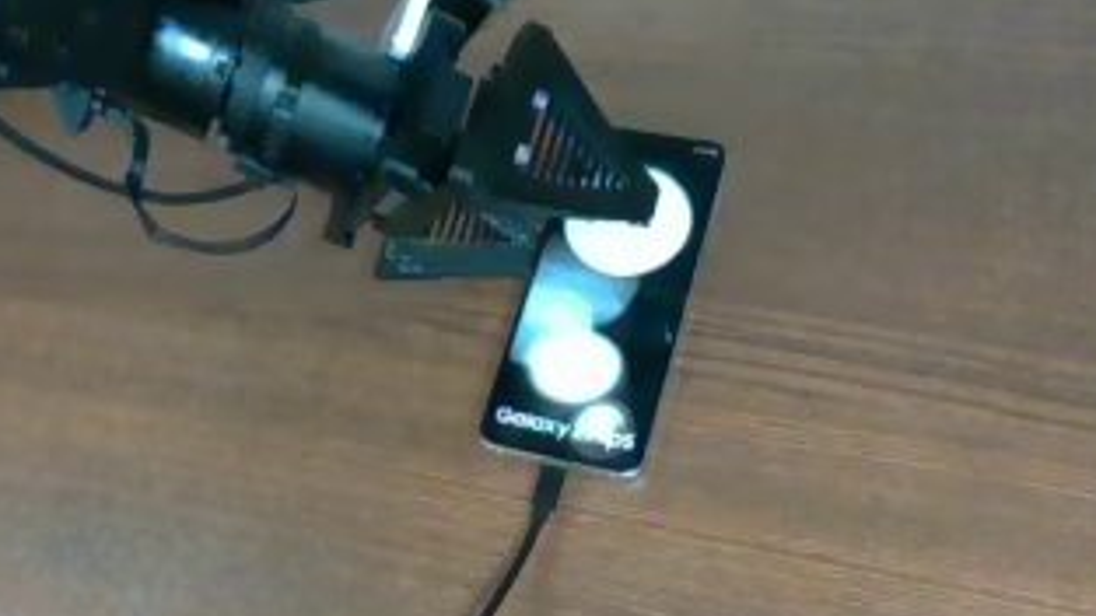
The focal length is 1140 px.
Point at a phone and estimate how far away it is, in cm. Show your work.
Pixel: (583, 369)
Opposite edges: (533, 276), (682, 317)
Span in the image = √((682 − 533)² + (317 − 276)²) = 155 px
Physical span ≈ 7.1 cm
Depth = focal length × physical span ÷ span in the image = 1140 × 7.1 ÷ 155 = 52.2 cm
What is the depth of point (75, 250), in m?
0.608
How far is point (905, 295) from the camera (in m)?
0.468
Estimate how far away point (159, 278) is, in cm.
58.4
